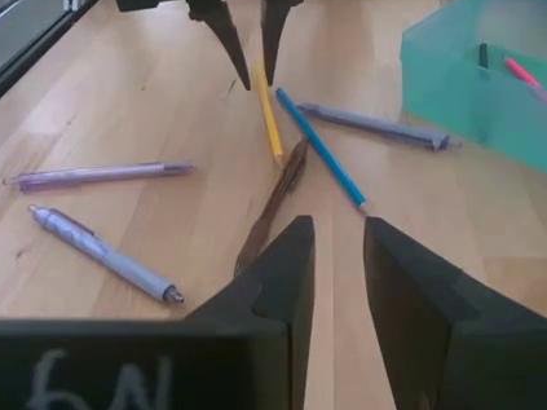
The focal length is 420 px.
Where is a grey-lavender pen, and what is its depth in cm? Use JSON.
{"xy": [56, 179], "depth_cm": 31.8}
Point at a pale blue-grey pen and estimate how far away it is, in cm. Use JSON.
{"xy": [70, 230], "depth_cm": 27.7}
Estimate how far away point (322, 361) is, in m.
0.220
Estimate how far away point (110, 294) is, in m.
0.252
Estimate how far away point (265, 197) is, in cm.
30.8
